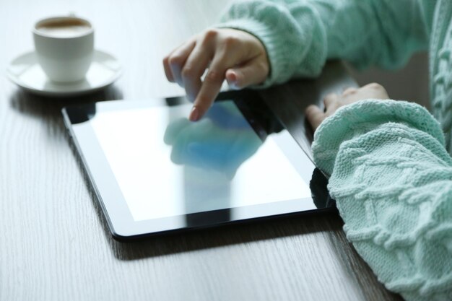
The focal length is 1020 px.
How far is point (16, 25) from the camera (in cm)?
115.3
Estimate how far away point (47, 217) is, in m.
0.83
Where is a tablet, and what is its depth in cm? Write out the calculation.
Location: (188, 164)
Opposite edges: (78, 153), (312, 175)
Size in pixels = √((312 - 78)² + (175 - 153)²) = 235 px
Physical size ≈ 20.6 cm
Depth = focal length × physical size / size in pixels = 1020 × 20.6 / 235 = 89.4 cm
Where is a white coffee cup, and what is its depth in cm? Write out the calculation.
Location: (64, 47)
Opposite edges: (57, 16), (72, 81)
Size in pixels = √((72 - 57)² + (81 - 16)²) = 67 px
Physical size ≈ 6.6 cm
Depth = focal length × physical size / size in pixels = 1020 × 6.6 / 67 = 100.5 cm
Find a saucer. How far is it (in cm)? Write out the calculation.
Location: (45, 86)
Opposite edges: (8, 76), (120, 73)
Size in pixels = √((120 - 8)² + (76 - 73)²) = 112 px
Physical size ≈ 11.5 cm
Depth = focal length × physical size / size in pixels = 1020 × 11.5 / 112 = 104.7 cm
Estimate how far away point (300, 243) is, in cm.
81.1
